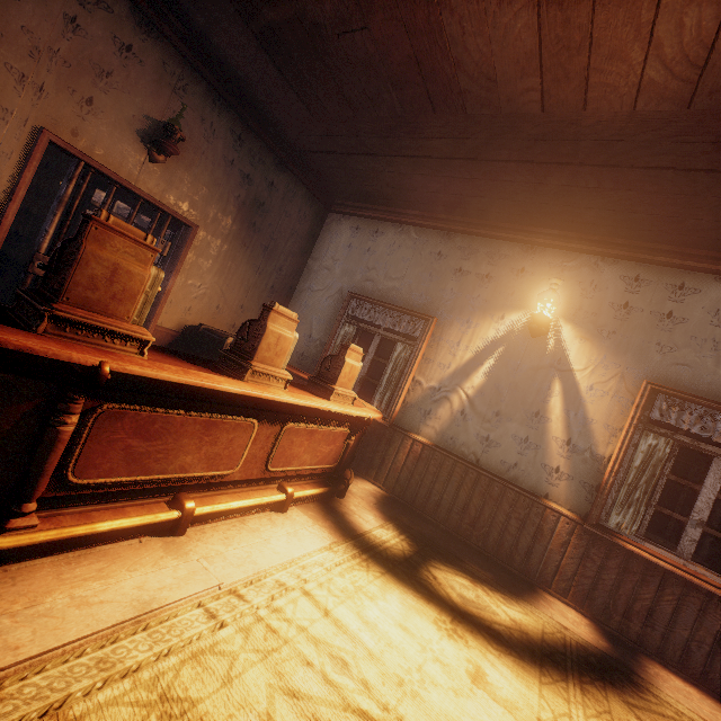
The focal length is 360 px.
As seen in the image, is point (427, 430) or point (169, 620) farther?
point (427, 430)

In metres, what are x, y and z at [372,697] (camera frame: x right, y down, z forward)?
(0.05, 1.53, 1.64)

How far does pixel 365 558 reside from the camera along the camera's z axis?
286cm

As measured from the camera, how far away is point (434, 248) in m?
5.35

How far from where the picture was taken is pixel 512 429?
14.2ft

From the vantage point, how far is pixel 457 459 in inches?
177

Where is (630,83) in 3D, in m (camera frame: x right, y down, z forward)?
(1.87, -1.92, 2.50)

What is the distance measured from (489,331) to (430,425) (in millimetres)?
1448

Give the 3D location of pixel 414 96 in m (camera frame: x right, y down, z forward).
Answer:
(0.51, -2.49, 3.40)

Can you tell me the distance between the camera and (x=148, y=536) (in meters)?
2.11

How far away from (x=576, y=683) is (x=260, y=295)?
18.5 feet

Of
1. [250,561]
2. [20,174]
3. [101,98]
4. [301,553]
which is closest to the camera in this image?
[250,561]

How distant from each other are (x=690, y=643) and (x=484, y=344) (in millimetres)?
3394

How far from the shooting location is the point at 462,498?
173 inches

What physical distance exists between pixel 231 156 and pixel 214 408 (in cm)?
396

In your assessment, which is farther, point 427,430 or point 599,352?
point 427,430

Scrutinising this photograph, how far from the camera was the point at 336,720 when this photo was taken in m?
1.46

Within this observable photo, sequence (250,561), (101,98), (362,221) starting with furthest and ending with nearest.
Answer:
(362,221)
(101,98)
(250,561)

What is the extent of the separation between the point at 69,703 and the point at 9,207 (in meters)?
3.90

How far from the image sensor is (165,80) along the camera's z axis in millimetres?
3889

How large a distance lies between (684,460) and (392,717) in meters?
5.15

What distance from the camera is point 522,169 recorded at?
3.74 m

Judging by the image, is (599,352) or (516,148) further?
(599,352)
